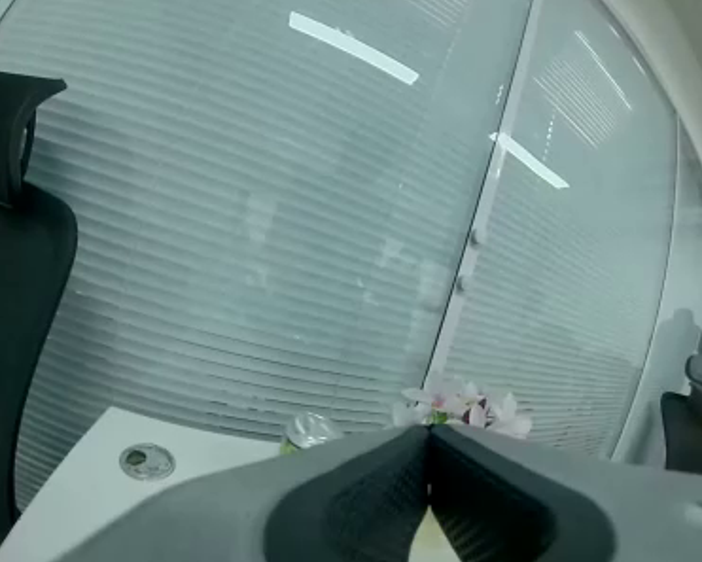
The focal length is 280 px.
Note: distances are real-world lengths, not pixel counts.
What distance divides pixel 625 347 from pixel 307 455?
3.999 ft

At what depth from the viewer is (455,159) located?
505 millimetres

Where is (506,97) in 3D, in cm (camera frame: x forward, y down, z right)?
(51.4, -42.4, 32.3)

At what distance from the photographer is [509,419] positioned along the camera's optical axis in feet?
0.855

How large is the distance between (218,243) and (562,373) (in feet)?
2.886

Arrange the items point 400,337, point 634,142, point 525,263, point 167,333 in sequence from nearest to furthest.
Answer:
point 167,333 → point 400,337 → point 525,263 → point 634,142

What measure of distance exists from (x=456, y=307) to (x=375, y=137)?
34.8cm

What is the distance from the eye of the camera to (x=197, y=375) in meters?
0.447

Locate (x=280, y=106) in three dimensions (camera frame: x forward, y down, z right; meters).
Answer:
(0.434, -0.276, -0.123)

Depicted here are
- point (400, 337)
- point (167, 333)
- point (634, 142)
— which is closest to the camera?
point (167, 333)

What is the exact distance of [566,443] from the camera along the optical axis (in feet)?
2.246

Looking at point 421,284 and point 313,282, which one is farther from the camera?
point 421,284

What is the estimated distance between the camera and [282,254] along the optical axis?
46.0 cm

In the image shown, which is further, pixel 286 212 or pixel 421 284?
pixel 421 284

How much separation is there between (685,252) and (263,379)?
6.388ft

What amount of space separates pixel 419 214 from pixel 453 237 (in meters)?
0.083

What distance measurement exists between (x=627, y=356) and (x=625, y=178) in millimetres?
688

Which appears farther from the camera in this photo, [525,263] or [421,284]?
[525,263]

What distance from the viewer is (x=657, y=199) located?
72.1 cm

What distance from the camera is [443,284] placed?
20.59 inches

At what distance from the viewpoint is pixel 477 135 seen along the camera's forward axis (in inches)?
20.08

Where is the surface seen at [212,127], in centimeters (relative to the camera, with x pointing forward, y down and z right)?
(41.8, -23.2, -22.2)

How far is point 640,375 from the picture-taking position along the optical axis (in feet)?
2.586
